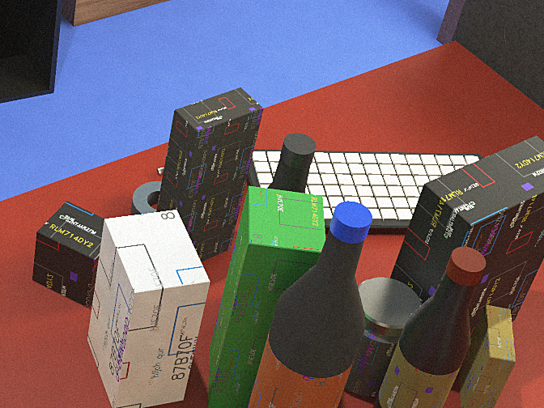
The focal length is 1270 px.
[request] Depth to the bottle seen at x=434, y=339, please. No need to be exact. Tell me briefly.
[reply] Roughly 111 centimeters from the viewpoint.
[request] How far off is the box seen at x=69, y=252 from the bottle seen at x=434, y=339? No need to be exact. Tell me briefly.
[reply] Straight line: 36 centimeters.
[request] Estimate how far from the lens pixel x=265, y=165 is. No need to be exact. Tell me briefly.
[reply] I'd say 145 centimeters.
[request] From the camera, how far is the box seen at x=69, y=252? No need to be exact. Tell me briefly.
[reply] It's 123 centimeters away.
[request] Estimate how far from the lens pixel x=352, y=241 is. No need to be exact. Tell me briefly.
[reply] 98 centimeters.
